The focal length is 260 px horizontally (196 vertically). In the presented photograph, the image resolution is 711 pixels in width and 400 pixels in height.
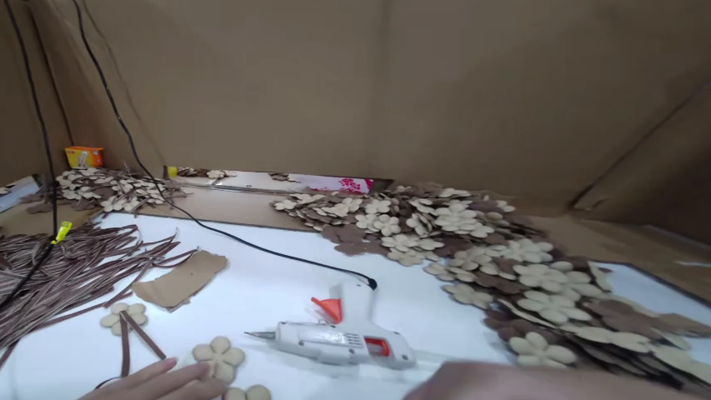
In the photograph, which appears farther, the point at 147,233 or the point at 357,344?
the point at 147,233

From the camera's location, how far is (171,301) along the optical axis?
22.5 cm

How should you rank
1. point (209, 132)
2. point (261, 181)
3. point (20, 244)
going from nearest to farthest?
1. point (20, 244)
2. point (209, 132)
3. point (261, 181)

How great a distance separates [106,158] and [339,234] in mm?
542

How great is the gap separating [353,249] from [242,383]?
29.2cm

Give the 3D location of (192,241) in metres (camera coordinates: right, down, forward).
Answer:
(-0.223, 0.081, 0.342)

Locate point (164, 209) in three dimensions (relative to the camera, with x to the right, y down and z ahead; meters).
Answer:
(-0.331, 0.017, 0.410)

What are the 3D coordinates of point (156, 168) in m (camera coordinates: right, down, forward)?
(-0.416, -0.109, 0.495)

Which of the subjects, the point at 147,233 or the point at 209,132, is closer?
the point at 147,233

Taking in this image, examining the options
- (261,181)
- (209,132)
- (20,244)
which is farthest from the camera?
(261,181)

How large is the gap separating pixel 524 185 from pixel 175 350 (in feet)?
2.37

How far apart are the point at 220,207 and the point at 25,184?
1.518 ft

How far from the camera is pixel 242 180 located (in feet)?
2.14

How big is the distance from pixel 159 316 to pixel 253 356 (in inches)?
4.16

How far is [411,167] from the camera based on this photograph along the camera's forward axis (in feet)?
2.04

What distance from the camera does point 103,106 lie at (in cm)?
39.4

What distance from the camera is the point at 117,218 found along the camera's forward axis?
1.127 feet

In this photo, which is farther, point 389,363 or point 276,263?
point 276,263

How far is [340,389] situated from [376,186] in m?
0.50

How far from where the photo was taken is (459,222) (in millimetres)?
505

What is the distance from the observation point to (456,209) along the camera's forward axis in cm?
53.6

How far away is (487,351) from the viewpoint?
1.068 ft

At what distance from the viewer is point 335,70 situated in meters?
0.50
